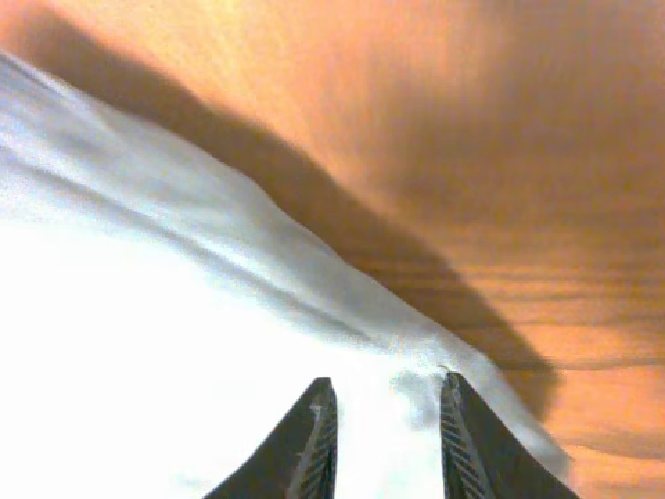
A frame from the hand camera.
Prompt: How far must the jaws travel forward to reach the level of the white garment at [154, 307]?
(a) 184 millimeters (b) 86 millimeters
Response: (b) 86 millimeters

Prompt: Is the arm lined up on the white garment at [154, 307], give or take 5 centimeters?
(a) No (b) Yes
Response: (a) No

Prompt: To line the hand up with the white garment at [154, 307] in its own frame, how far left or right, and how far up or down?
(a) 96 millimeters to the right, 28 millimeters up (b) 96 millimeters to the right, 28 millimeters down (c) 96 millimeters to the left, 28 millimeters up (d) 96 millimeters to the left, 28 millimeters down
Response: (d) 96 millimeters to the left, 28 millimeters down

